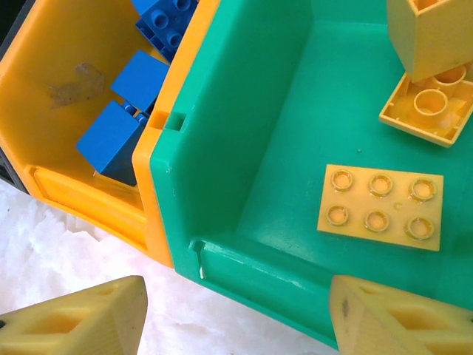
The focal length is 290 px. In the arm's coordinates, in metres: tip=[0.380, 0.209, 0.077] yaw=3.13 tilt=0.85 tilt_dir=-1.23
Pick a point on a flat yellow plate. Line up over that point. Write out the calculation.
Flat yellow plate: at (380, 208)
Spot straight below the gripper: (260, 288)
Gap right in the image: about 0.050 m
Gap up in the image: about 0.033 m
Image right, in the arm's axes = (cos(yaw), sin(yaw)) = (cos(3.13), sin(3.13)) = (-1.000, 0.012)
Image up, in the arm's axes = (-sin(yaw), cos(yaw)) = (-0.012, -1.000)
Move = gap right * image right + gap up * image up = 0.050 * (-1.000, 0.012) + 0.033 * (-0.012, -1.000) = (-0.050, -0.032) m
Goal = tip + move = (0.380, 0.209) + (-0.050, -0.032) = (0.330, 0.177) m
Distance to move = sqrt((-0.050)^2 + (-0.032)^2) = 0.059 m
Lined up before moving (within 0.02 m)? 0.059 >= 0.02, so no
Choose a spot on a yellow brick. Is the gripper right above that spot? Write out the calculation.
Yellow brick: at (429, 66)
Spot straight below the gripper: (260, 288)
Gap right in the image: about 0.075 m
Gap up in the image: about 0.087 m
Image right, in the arm's axes = (cos(yaw), sin(yaw)) = (cos(3.13), sin(3.13)) = (-1.000, 0.012)
Image up, in the arm's axes = (-sin(yaw), cos(yaw)) = (-0.012, -1.000)
Move = gap right * image right + gap up * image up = 0.075 * (-1.000, 0.012) + 0.087 * (-0.012, -1.000) = (-0.076, -0.086) m
Goal = tip + move = (0.380, 0.209) + (-0.076, -0.086) = (0.304, 0.123) m
Distance to move = sqrt((-0.076)^2 + (-0.086)^2) = 0.115 m
Lined up (within 0.02 m)? 0.115 >= 0.02, so no
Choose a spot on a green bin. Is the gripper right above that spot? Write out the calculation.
Green bin: at (222, 148)
Spot straight below the gripper: (260, 288)
Gap right in the image: about -0.011 m
Gap up in the image: about 0.056 m
Image right, in the arm's axes = (cos(yaw), sin(yaw)) = (cos(3.13), sin(3.13)) = (-1.000, 0.012)
Image up, in the arm's axes = (-sin(yaw), cos(yaw)) = (-0.012, -1.000)
Move = gap right * image right + gap up * image up = -0.011 * (-1.000, 0.012) + 0.056 * (-0.012, -1.000) = (0.010, -0.056) m
Goal = tip + move = (0.380, 0.209) + (0.010, -0.056) = (0.390, 0.153) m
Distance to move = sqrt(0.010^2 + (-0.056)^2) = 0.057 m
Lined up (within 0.02 m)? 0.057 >= 0.02, so no
